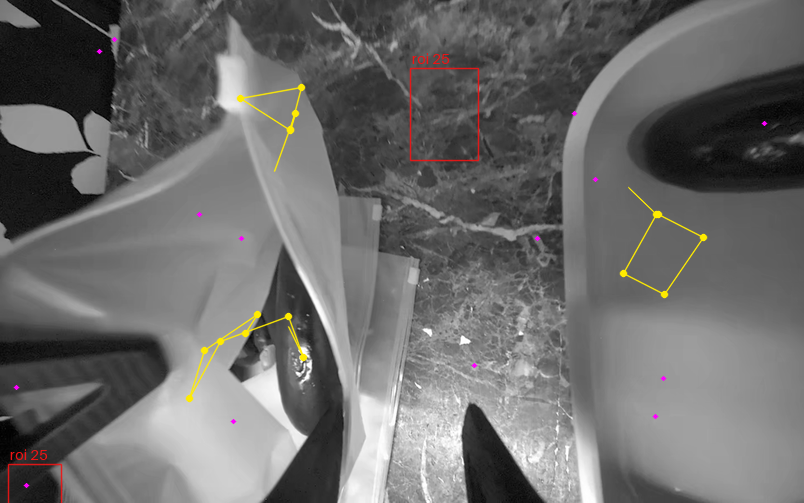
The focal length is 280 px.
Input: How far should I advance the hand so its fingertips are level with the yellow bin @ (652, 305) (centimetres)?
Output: about 6.8 centimeters
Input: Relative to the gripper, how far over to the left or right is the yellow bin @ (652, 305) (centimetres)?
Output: 14.1 centimeters to the right
